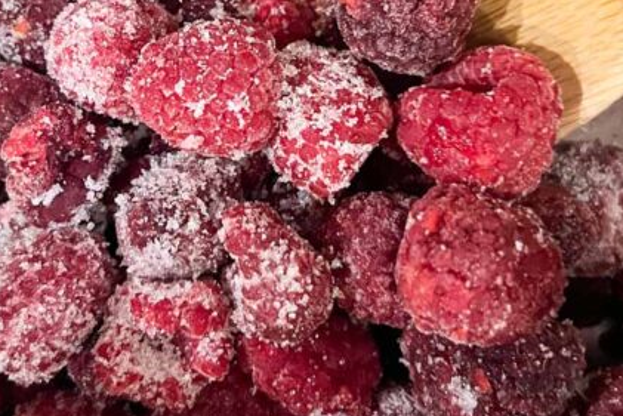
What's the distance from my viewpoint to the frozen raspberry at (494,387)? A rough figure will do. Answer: around 0.21 meters
